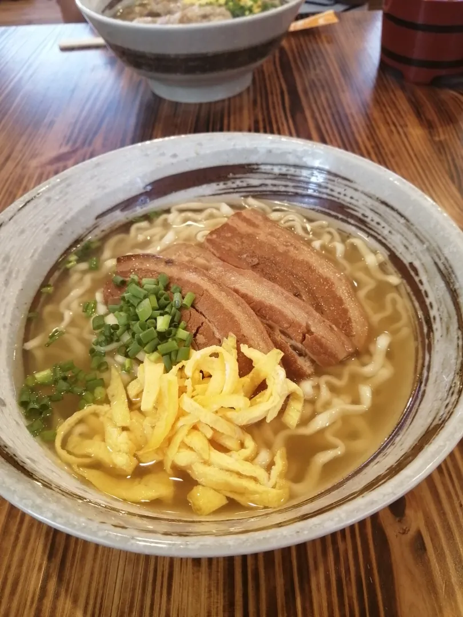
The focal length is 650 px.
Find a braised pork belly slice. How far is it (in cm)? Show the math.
Pixel: (276, 314)
Endpoints: (179, 244), (340, 360)
Span in pixels = √((340 - 179)² + (360 - 244)²) = 198 px
Actual span ≈ 9.0 cm
Depth = focal length × actual span / span in pixels = 650 × 9.0 / 198 = 29.5 cm
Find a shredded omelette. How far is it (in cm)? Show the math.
Pixel: (186, 431)
Endpoints: (56, 452), (301, 411)
Span in pixels = √((301 - 56)² + (452 - 411)²) = 248 px
Actual span ≈ 9.7 cm
Depth = focal length × actual span / span in pixels = 650 × 9.7 / 248 = 25.4 cm
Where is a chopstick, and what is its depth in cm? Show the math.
Pixel: (294, 28)
Endpoints: (59, 47), (338, 20)
Span in pixels = √((338 - 59)² + (47 - 20)²) = 280 px
Actual span ≈ 22.7 cm
Depth = focal length × actual span / span in pixels = 650 × 22.7 / 280 = 52.7 cm
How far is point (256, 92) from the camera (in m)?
0.455
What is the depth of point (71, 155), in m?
0.407
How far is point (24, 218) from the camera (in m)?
0.309
